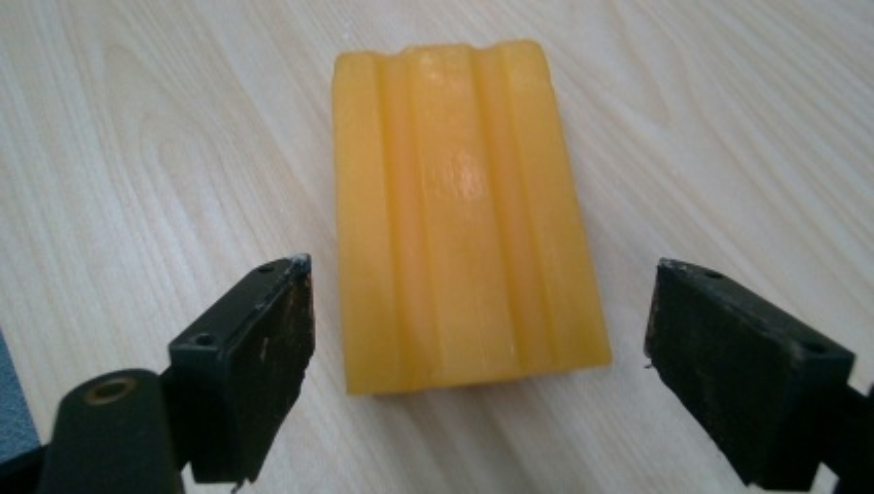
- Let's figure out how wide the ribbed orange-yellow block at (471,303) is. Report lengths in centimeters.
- It measures about 6.9 cm.
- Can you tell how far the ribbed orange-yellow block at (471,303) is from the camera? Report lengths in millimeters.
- 122 mm, roughly.
